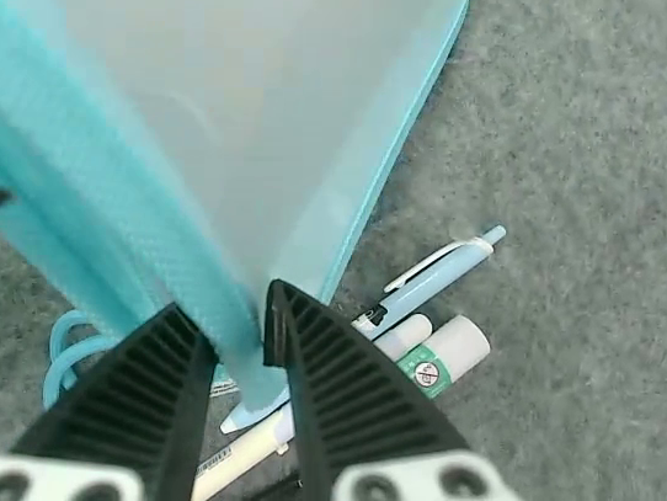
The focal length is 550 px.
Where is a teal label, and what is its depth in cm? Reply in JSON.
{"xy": [423, 368], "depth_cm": 22.1}
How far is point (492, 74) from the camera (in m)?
0.249
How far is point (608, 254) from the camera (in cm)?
25.5
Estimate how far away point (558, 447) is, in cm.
24.7
